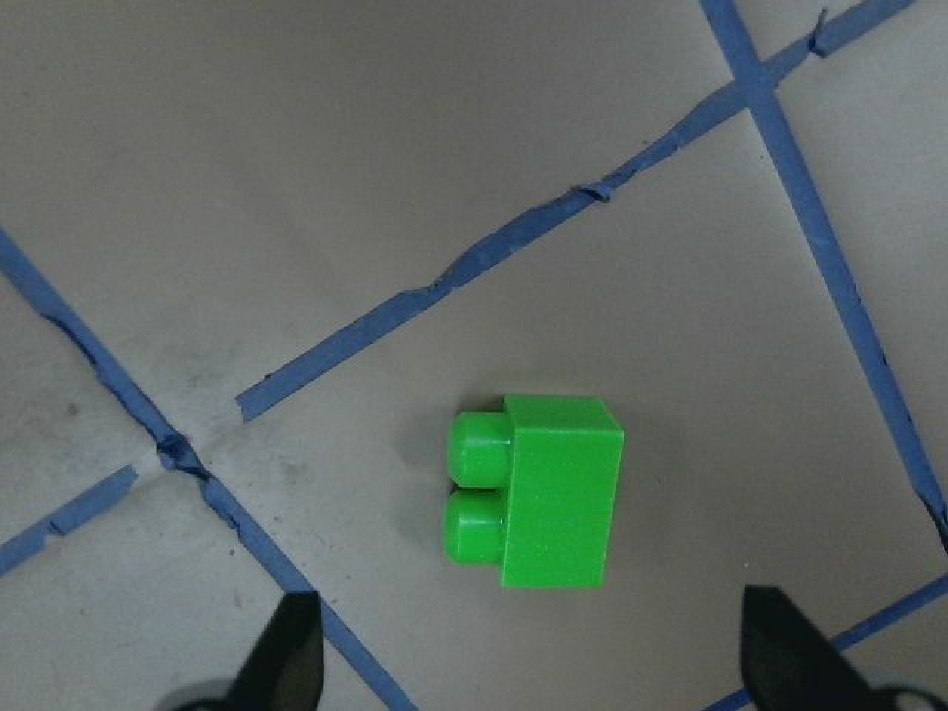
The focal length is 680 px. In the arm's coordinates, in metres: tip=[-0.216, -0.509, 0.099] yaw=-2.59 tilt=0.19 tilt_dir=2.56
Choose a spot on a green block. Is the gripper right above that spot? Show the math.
Green block: pixel (535, 465)
Where the gripper would land: (494, 467)
Offset right in the image ≈ 0.014 m
Offset up in the image ≈ 0.002 m
Image right, in the arm's axes = (cos(yaw), sin(yaw)) = (cos(-2.59), sin(-2.59)) = (-0.852, -0.524)
Image up, in the arm's axes = (-sin(yaw), cos(yaw)) = (0.524, -0.852)
Move = offset right × image right + offset up × image up = 0.014 × (-0.852, -0.524) + 0.002 × (0.524, -0.852) = (-0.011, -0.009) m
Target = tip + move = (-0.216, -0.509) + (-0.011, -0.009) = (-0.227, -0.518) m
Distance to move = √((-0.011)² + (-0.009)²) = 0.014 m
Lined up (within 0.02 m)? 0.014 < 0.02, so yes
